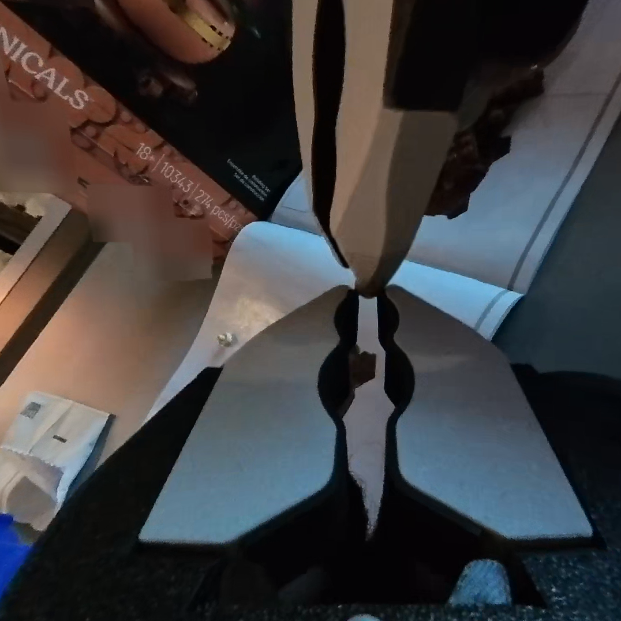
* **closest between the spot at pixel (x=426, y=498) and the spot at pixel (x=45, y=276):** the spot at pixel (x=426, y=498)
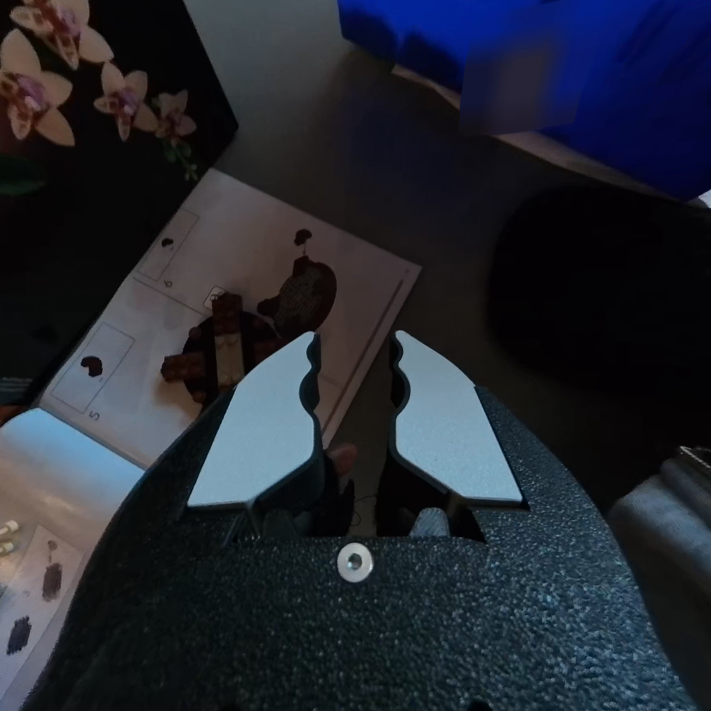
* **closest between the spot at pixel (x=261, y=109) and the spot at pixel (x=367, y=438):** the spot at pixel (x=367, y=438)
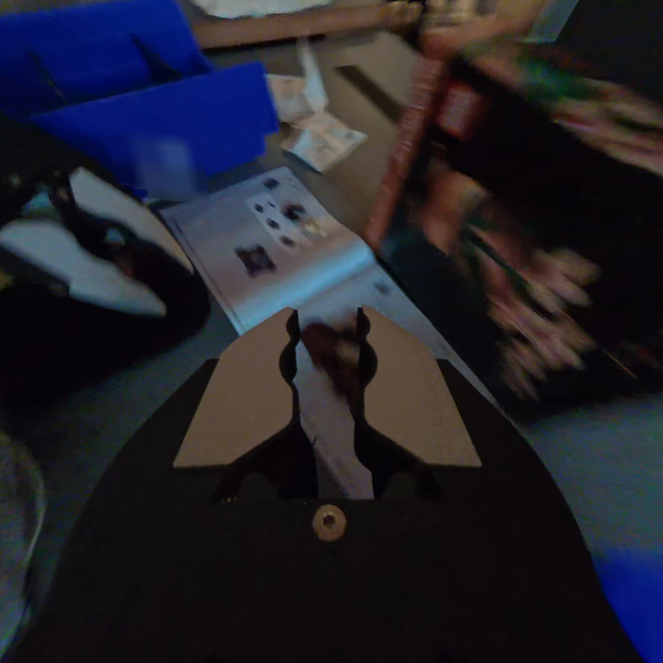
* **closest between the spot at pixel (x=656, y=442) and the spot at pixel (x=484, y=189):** the spot at pixel (x=484, y=189)
